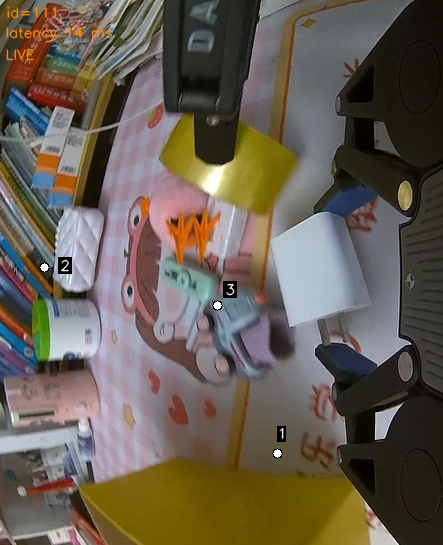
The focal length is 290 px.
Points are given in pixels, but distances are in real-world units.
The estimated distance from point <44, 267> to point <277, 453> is 0.517 meters.
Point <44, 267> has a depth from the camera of 0.496 meters.
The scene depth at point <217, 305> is 0.181 meters.
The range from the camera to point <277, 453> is 0.185 meters.
